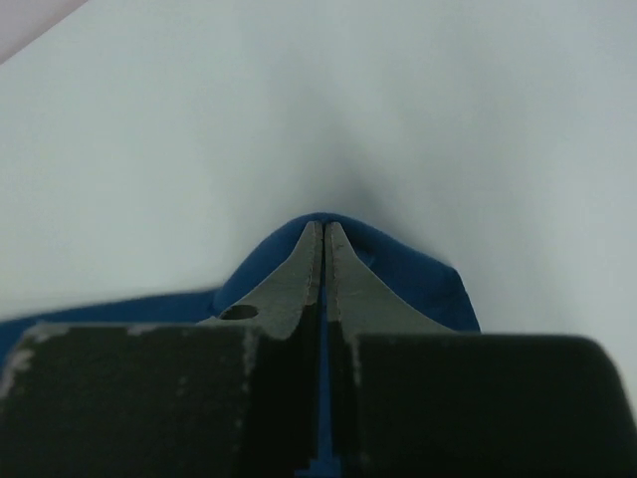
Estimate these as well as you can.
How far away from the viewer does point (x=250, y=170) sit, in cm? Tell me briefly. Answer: In this image, the depth of point (x=250, y=170) is roughly 34.1 cm.
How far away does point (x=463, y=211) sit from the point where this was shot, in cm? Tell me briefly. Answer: The range from the camera to point (x=463, y=211) is 28.5 cm.
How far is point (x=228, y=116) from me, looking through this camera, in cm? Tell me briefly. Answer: The estimated depth of point (x=228, y=116) from the camera is 34.8 cm.
